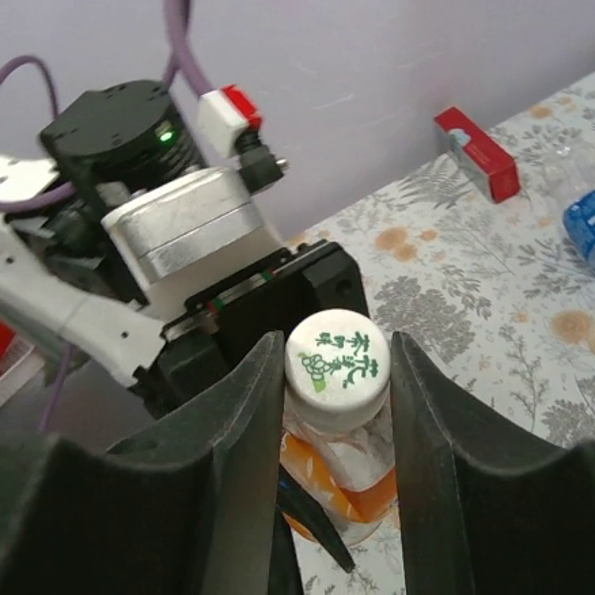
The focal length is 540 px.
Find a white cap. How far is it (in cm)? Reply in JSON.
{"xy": [337, 355], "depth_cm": 12.9}
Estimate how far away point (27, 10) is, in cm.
58.6
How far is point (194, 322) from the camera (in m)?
0.216
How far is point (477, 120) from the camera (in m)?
0.843
